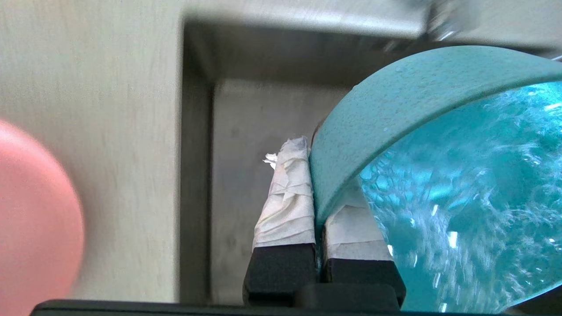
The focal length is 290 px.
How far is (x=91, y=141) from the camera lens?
262mm

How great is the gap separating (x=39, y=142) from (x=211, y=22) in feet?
0.653

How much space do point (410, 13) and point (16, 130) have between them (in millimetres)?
410

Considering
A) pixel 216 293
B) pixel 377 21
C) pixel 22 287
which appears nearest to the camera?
pixel 22 287

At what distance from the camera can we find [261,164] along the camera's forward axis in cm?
51.2

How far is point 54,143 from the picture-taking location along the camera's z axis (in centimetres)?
25.6

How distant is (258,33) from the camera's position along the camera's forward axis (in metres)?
0.341

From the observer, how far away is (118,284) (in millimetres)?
260

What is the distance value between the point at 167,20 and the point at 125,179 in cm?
16.0

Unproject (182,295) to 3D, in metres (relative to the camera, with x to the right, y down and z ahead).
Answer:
(-0.102, 0.143, 0.294)

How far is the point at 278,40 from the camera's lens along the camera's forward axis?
359 millimetres

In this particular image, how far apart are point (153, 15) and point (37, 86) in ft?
0.401

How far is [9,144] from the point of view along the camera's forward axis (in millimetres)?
240

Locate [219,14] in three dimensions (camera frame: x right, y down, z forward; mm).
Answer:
(-64, -150, 299)

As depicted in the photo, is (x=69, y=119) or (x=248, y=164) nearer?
(x=69, y=119)

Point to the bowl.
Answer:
[440,175]

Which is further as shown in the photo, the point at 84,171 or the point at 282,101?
the point at 282,101

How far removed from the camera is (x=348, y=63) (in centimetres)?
42.9
